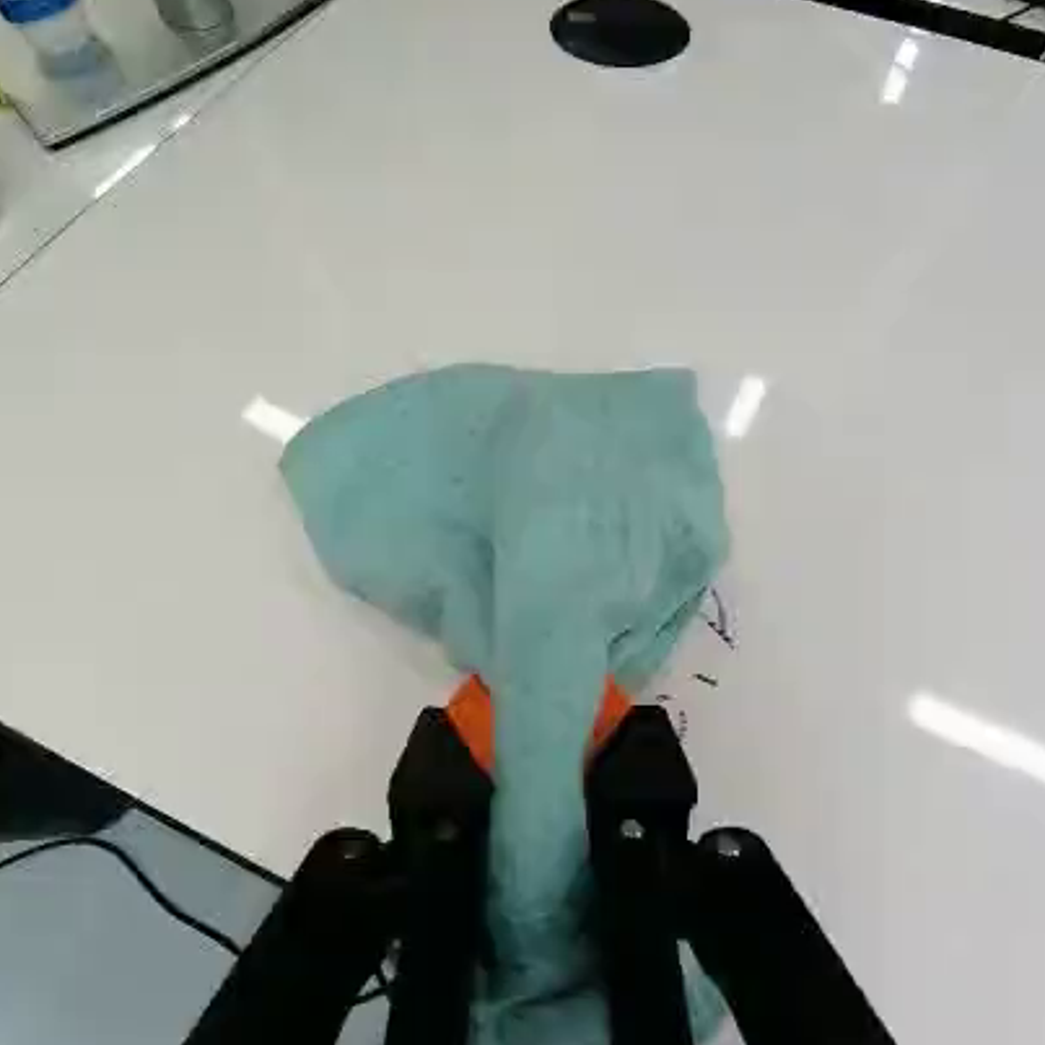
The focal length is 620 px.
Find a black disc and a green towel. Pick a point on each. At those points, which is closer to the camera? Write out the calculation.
Black disc: pixel (615, 29), depth: about 38.7 cm
Green towel: pixel (527, 499), depth: about 16.0 cm
Comparison: 16.0 < 38.7
Closer to the camera: green towel
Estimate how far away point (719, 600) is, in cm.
22.9
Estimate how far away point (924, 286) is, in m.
0.30
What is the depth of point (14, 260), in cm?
37.2
